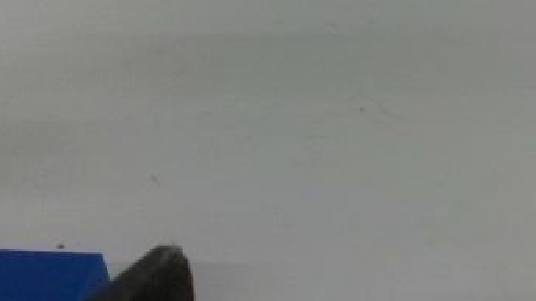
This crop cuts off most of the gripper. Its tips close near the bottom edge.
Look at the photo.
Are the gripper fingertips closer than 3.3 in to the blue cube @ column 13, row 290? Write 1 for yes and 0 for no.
0
